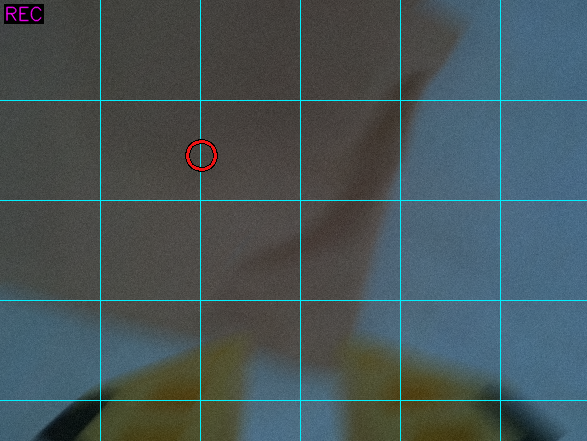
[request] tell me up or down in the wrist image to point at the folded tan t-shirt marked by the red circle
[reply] up
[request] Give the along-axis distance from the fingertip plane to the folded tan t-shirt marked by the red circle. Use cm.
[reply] 11.0
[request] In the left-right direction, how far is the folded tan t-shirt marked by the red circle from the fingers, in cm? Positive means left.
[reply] 4.4
